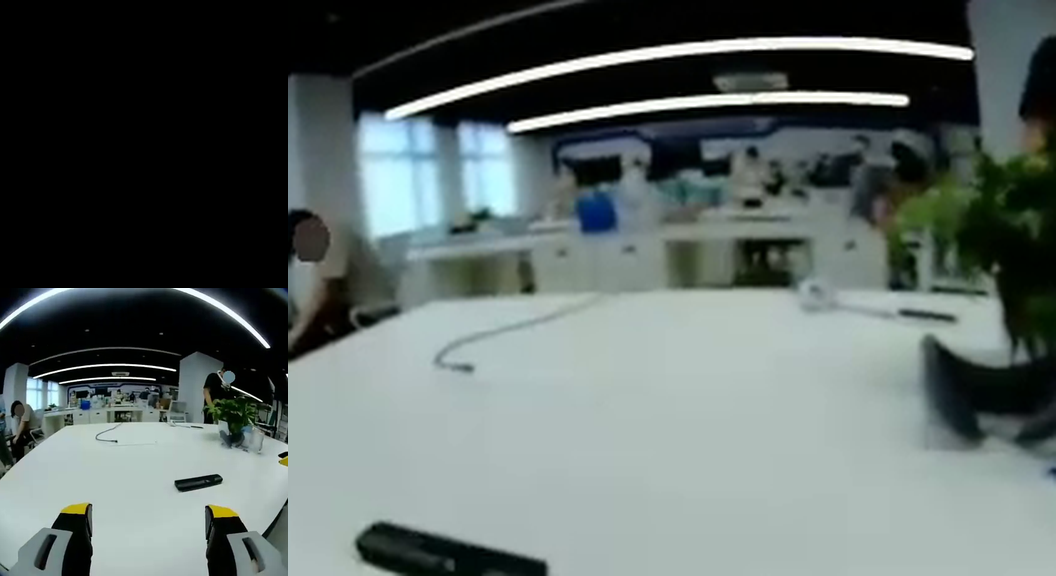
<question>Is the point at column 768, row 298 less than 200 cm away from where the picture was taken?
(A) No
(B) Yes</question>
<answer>B</answer>
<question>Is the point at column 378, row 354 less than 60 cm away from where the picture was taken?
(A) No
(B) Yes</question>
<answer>A</answer>
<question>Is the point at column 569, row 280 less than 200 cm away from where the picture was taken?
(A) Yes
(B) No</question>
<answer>B</answer>
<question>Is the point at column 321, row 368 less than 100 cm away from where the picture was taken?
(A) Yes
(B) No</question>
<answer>A</answer>
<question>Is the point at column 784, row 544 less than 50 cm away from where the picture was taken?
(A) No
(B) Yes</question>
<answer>B</answer>
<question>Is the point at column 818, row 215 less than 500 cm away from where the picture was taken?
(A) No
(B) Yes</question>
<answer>B</answer>
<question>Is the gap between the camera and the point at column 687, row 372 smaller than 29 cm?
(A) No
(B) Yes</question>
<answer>A</answer>
